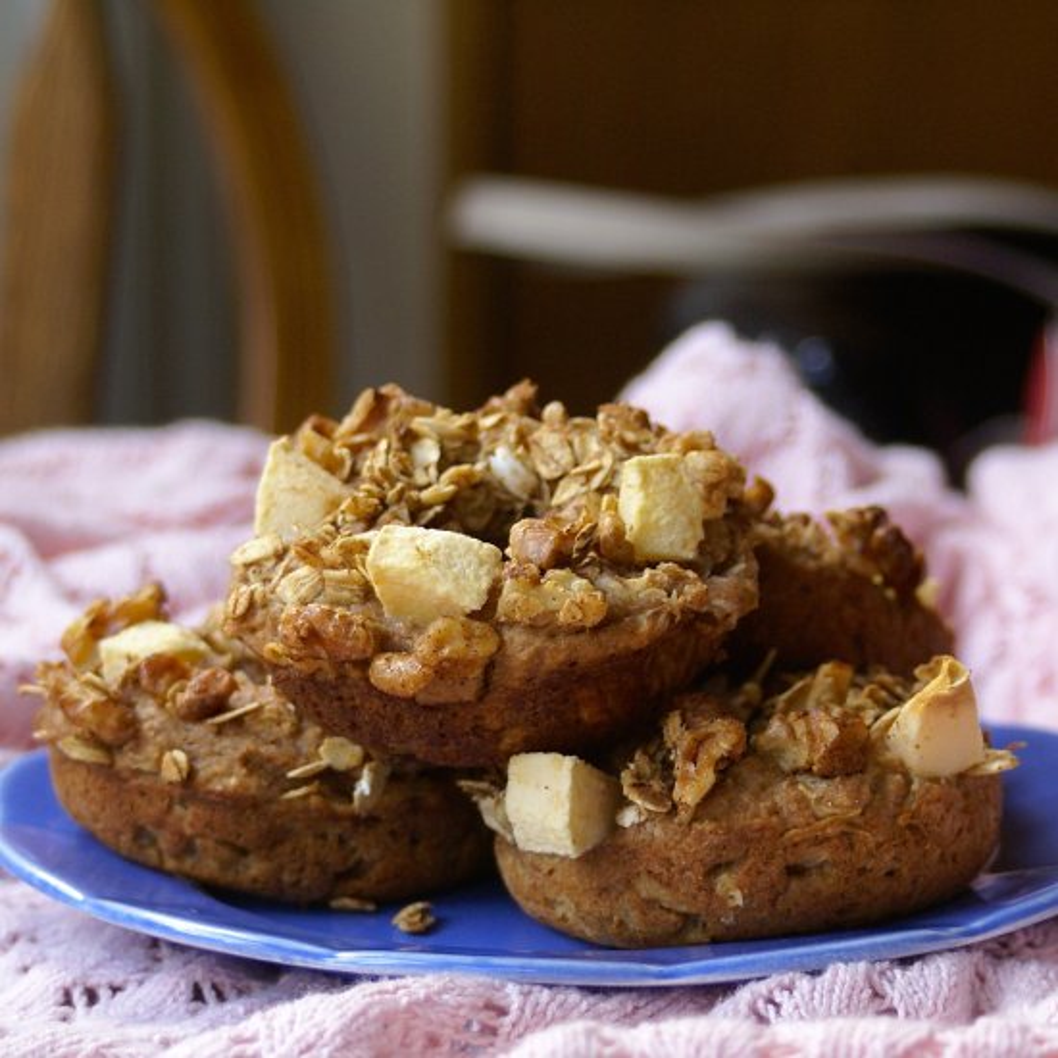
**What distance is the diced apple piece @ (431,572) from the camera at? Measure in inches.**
about 16.5 inches

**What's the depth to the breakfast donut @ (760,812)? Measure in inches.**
about 16.8 inches

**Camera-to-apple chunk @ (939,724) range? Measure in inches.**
about 17.1 inches

